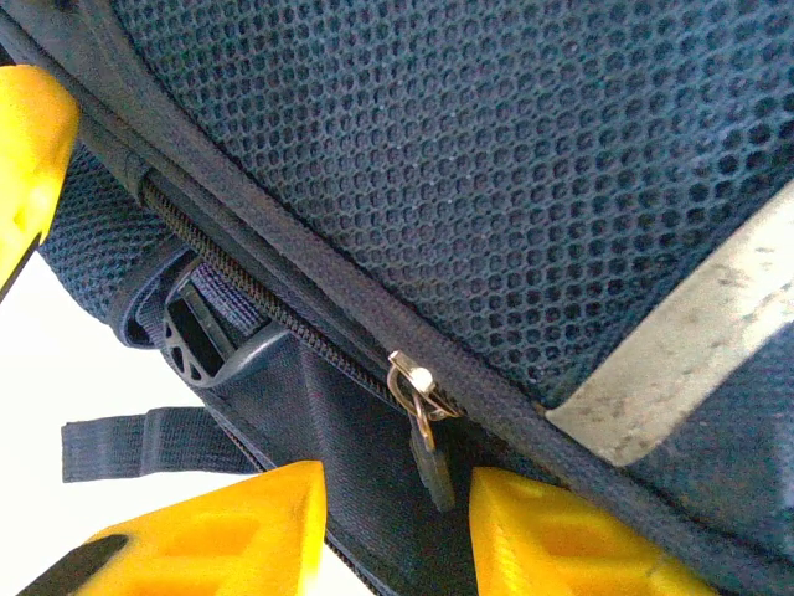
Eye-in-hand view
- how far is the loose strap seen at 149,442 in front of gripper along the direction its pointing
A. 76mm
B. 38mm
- A. 76mm
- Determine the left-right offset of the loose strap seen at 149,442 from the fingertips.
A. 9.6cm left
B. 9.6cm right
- A. 9.6cm left
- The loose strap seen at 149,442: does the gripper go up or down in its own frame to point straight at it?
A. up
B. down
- B. down
